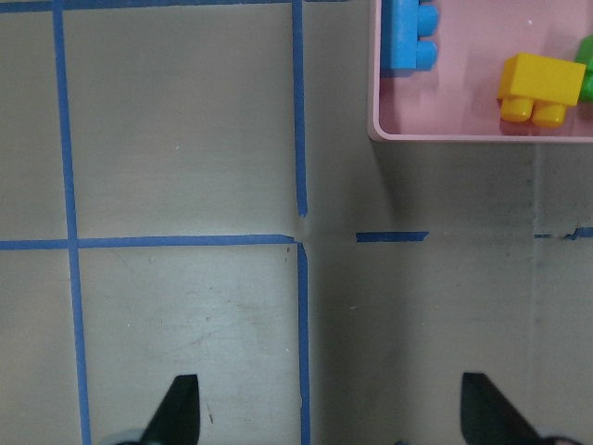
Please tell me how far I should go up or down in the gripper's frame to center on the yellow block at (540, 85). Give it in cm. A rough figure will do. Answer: The gripper should go 16 centimetres up.
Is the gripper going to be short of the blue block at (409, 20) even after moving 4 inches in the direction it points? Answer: yes
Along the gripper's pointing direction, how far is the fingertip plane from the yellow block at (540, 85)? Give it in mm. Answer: That'd be 256 millimetres.
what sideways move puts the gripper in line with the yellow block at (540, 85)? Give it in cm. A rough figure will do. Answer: That's 21 centimetres to the right.
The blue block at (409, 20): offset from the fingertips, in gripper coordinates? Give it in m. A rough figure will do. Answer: Move the gripper 0.09 metres to the right, 0.22 metres up and 0.26 metres forward.
